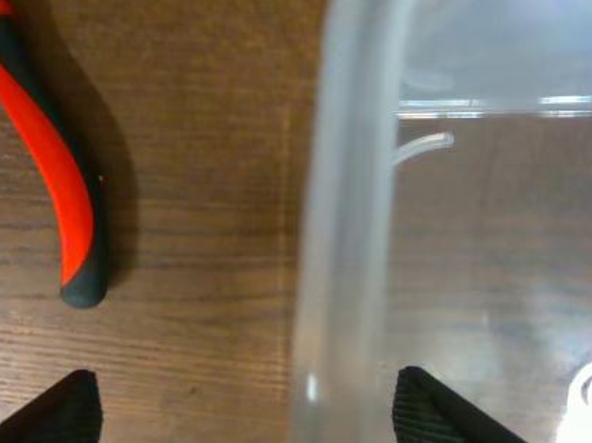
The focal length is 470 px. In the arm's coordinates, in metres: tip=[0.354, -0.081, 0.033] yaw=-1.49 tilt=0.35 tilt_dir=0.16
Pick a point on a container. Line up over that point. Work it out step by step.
Container: pixel (506, 248)
Spot straight below the gripper: (251, 327)
Offset right in the image: about 0.073 m
Offset up in the image: about 0.024 m
Image right, in the arm's axes = (cos(yaw), sin(yaw)) = (cos(-1.49), sin(-1.49)) = (0.081, -0.997)
Image up, in the arm's axes = (-sin(yaw), cos(yaw)) = (0.997, 0.081)
Move = offset right * image right + offset up * image up = 0.073 * (0.081, -0.997) + 0.024 * (0.997, 0.081) = (0.030, -0.071) m
Target = tip + move = (0.354, -0.081) + (0.030, -0.071) = (0.384, -0.152) m
Distance to move = sqrt(0.030^2 + (-0.071)^2) = 0.077 m
Lined up already (within 0.02 m)? 0.077 >= 0.02, so no
